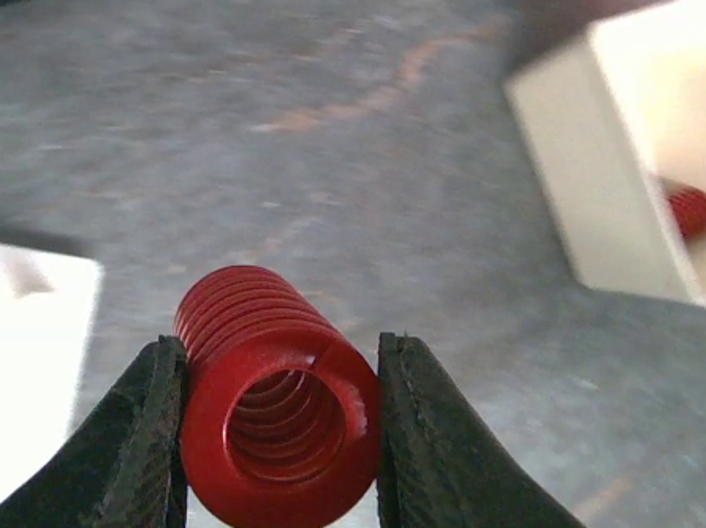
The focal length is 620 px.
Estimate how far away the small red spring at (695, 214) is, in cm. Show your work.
Real span ≈ 2.8 cm
Edge pixels: (684, 186), (703, 231)
Apparent span = √((703 - 684)² + (231 - 186)²) = 49 px
Depth = focal length × real span / apparent span = 620 × 2.8 / 49 = 35.4 cm
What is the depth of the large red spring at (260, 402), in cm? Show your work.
Real span ≈ 2.6 cm
Edge pixels: (187, 406), (379, 396)
Apparent span = √((379 - 187)² + (406 - 396)²) = 192 px
Depth = focal length × real span / apparent span = 620 × 2.6 / 192 = 8.4 cm
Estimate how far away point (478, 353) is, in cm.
32.5
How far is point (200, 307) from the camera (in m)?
0.107
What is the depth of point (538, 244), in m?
0.353
